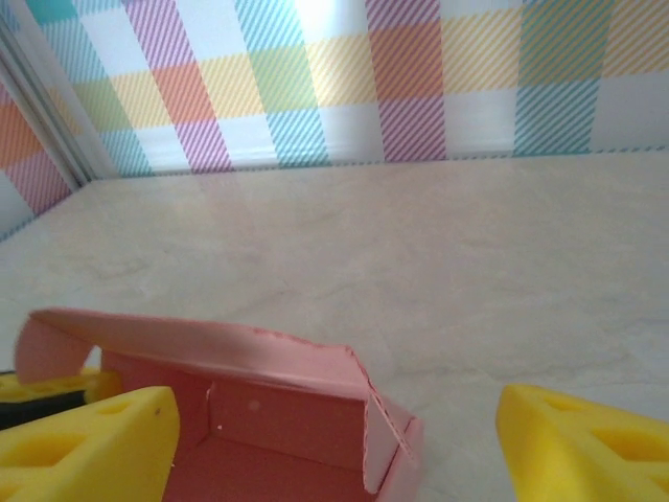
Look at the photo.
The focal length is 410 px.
claw tip to the paper box near [286, 420] distance (mm) = 188
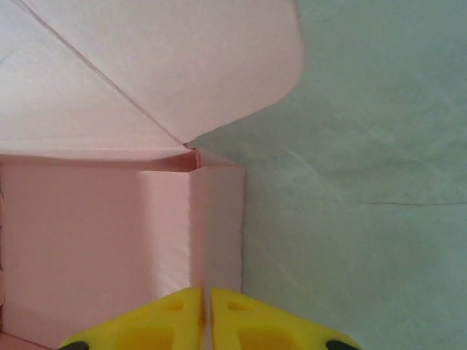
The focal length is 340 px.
claw tip to the paper box near [75, 207] distance (mm) = 100
